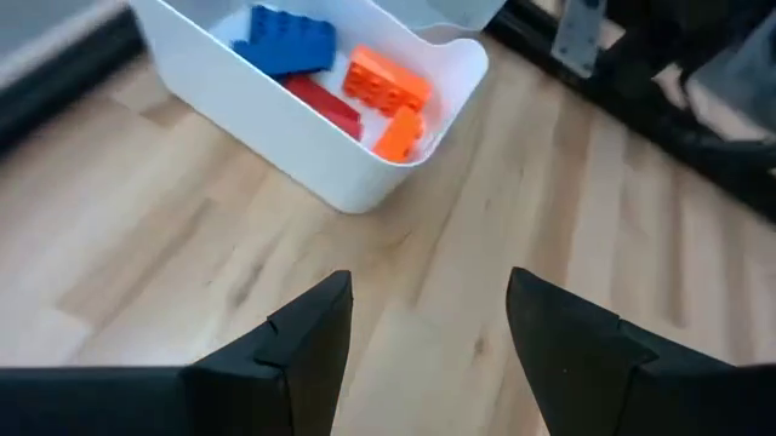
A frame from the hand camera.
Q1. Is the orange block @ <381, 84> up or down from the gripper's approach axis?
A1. up

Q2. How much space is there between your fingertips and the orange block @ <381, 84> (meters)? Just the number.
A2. 0.223

